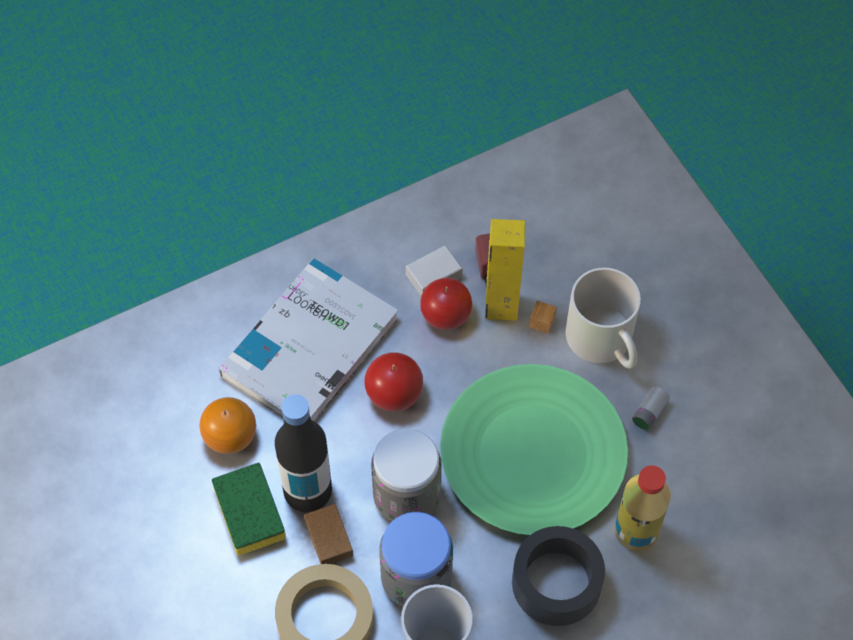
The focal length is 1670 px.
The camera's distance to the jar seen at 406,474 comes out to 1.93 m.
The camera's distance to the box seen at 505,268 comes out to 2.04 m.
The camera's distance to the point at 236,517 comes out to 1.99 m.
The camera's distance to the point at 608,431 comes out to 2.06 m.
